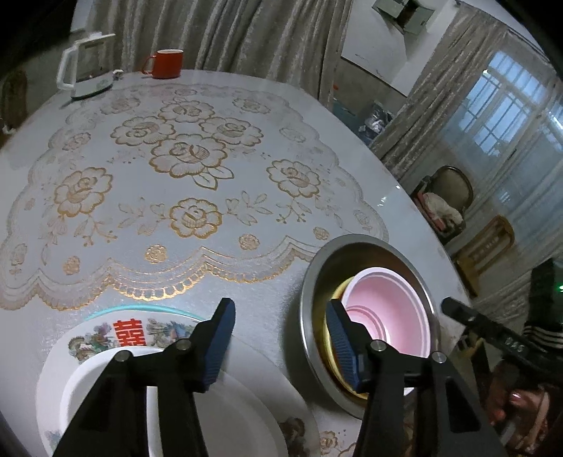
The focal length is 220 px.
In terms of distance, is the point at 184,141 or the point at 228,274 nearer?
the point at 228,274

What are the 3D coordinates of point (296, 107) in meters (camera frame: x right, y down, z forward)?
(0.045, -0.381, 0.509)

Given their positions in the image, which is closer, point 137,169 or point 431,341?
point 431,341

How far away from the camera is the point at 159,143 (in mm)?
249

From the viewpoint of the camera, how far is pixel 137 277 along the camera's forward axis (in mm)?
151

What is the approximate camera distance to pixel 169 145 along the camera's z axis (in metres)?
0.254

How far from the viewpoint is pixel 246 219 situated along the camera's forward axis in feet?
0.744

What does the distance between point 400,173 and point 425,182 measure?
2.229 feet

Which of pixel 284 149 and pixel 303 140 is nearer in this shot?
pixel 284 149

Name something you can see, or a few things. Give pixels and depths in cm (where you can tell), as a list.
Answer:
- white kettle (87,67)
- white plate (242,418): 9.9 cm
- red mug (167,63)
- table (268,148): 32.5 cm
- steel bowl (318,277): 15.8 cm
- pink bowl (386,308): 19.3 cm

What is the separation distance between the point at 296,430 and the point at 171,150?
1.078ft

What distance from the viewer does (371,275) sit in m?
0.174

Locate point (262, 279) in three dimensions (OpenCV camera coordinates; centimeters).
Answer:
(-1.5, 3.1, 19.4)

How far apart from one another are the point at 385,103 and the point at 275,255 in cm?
293.0

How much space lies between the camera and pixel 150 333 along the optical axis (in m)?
0.103

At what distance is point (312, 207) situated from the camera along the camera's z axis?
0.277 metres

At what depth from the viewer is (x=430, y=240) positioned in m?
0.367

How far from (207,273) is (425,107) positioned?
2513mm
